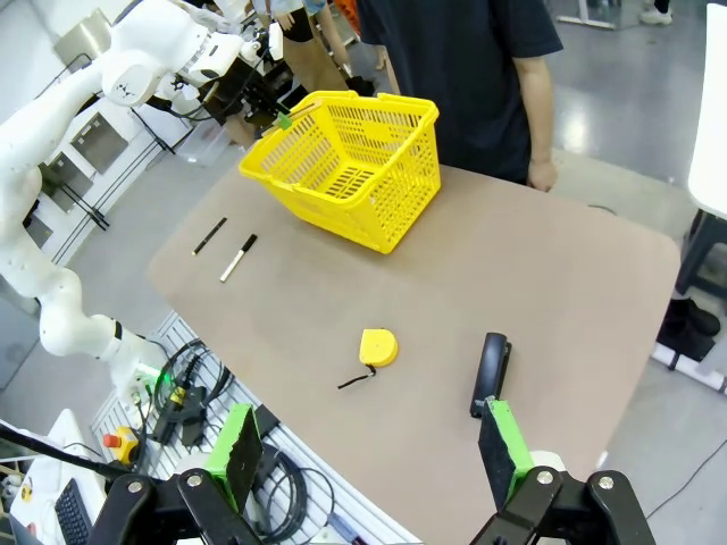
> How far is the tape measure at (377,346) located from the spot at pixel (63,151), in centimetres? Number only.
414.5
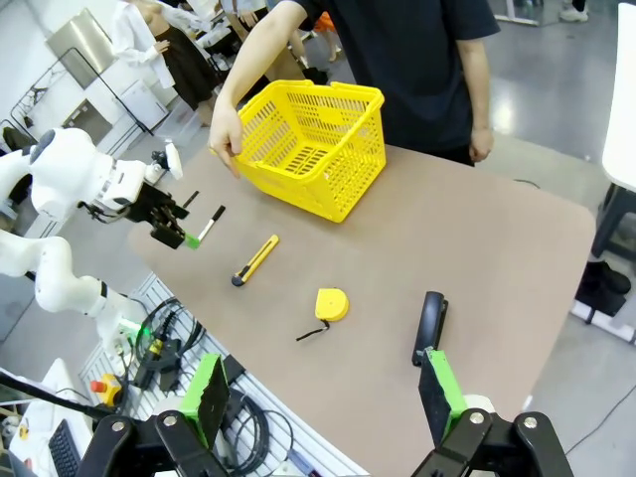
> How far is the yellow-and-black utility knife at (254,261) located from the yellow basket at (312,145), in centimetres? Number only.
35.9
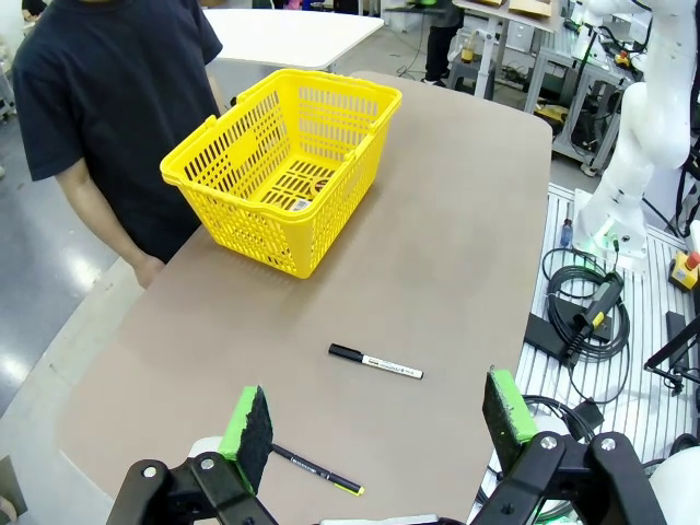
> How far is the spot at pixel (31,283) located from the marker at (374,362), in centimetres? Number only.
212.2
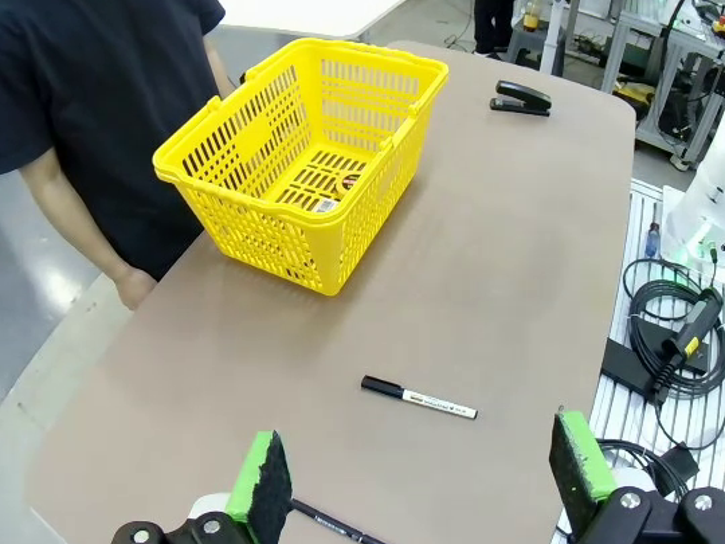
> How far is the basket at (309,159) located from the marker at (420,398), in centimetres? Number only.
45.1
